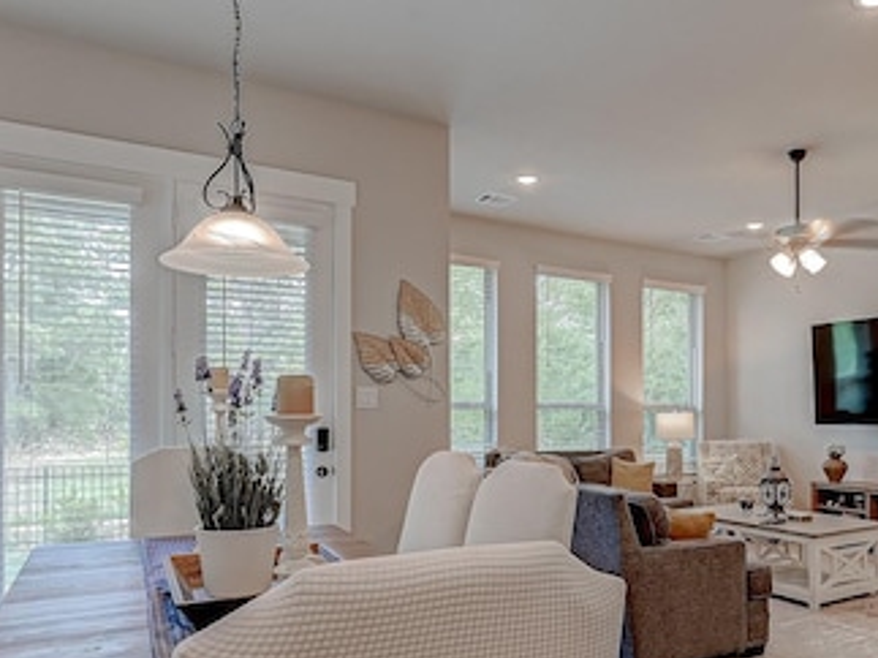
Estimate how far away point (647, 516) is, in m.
3.39
